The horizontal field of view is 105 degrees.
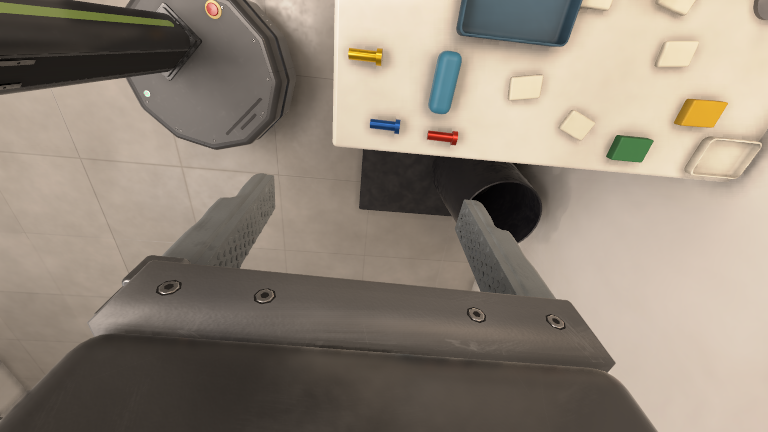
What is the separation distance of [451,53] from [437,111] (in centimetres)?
8.2

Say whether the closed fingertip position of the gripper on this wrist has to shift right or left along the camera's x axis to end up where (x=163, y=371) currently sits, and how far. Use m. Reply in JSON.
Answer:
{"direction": "left", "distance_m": 0.029}

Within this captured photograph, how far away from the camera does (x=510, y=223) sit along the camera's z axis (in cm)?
119.0

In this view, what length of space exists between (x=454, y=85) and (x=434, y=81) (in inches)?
1.22

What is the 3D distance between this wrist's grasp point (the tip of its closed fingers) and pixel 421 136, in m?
0.391

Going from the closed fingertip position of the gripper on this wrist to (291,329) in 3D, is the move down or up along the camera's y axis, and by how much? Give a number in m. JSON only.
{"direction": "down", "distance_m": 0.030}

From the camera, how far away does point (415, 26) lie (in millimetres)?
442

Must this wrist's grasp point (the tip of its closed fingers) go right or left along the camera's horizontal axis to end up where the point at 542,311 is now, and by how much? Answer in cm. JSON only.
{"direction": "right", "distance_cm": 4.9}

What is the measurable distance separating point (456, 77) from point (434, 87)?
3.5 centimetres

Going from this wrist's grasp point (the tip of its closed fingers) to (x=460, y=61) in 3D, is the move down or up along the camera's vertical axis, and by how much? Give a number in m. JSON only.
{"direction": "up", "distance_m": 0.220}

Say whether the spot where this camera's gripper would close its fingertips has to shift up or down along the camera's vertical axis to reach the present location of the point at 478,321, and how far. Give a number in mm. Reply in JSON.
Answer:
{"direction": "down", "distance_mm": 32}

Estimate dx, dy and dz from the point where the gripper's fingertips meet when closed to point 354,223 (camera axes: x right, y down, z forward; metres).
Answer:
(-0.150, 0.047, 1.430)

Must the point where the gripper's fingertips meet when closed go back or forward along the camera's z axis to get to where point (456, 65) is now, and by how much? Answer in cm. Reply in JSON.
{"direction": "forward", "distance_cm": 27.5}

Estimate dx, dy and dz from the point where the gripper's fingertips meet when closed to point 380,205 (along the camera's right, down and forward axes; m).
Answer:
(-0.010, -0.046, 1.351)

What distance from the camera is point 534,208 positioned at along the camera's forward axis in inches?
42.21

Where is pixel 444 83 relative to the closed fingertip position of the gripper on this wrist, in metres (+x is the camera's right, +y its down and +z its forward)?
(0.099, -0.193, 0.286)

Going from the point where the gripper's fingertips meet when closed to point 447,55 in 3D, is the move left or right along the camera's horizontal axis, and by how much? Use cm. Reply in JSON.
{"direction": "right", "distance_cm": 10.0}

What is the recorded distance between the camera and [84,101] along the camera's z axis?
126.2 centimetres

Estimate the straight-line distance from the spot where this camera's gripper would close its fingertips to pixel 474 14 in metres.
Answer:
0.418

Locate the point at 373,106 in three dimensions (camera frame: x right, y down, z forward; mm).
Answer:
(-18, -183, 497)
